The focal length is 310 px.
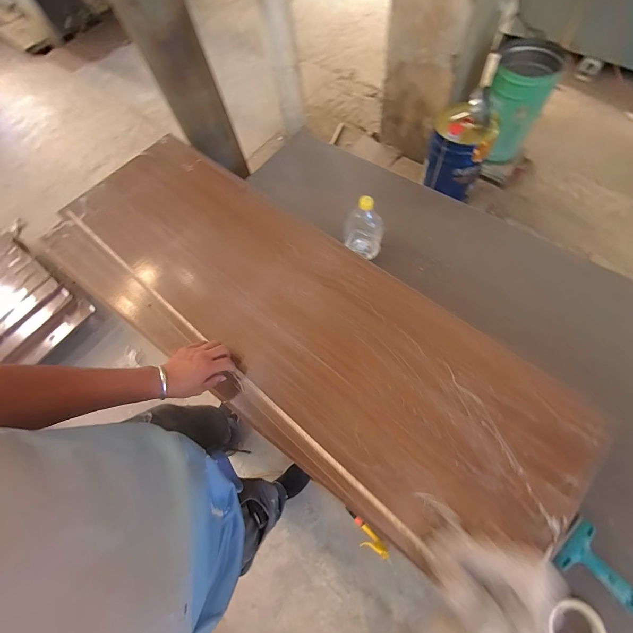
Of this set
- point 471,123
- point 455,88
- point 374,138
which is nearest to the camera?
point 471,123

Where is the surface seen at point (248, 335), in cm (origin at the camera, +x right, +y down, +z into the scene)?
(-14.4, 4.0, 65.9)

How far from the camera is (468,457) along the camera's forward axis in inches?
20.54

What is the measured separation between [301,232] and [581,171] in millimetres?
1859

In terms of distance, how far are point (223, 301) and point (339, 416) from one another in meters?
0.354

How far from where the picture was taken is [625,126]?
176.6 cm

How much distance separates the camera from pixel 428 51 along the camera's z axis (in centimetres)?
137.2

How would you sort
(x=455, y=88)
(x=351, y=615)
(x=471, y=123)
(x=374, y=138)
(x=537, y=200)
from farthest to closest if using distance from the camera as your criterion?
(x=374, y=138) → (x=537, y=200) → (x=455, y=88) → (x=471, y=123) → (x=351, y=615)

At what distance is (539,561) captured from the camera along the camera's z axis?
1.469ft

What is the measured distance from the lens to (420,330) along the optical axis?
0.630 metres

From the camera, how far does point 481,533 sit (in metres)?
0.467

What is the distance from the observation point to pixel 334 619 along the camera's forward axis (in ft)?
3.395

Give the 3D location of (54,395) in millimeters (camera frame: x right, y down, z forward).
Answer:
(-364, 110, 436)

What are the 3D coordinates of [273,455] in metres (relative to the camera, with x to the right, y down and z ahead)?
(-0.175, 0.561, 1.249)

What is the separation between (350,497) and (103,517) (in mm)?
381

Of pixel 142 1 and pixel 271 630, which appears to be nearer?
pixel 142 1

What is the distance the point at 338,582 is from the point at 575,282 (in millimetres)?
1208

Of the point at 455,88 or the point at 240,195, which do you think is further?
the point at 455,88

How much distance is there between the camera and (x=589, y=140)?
175.5 centimetres

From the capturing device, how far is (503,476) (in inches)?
19.99

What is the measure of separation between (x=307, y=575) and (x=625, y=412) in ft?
3.598

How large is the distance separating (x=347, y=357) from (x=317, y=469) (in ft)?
0.696
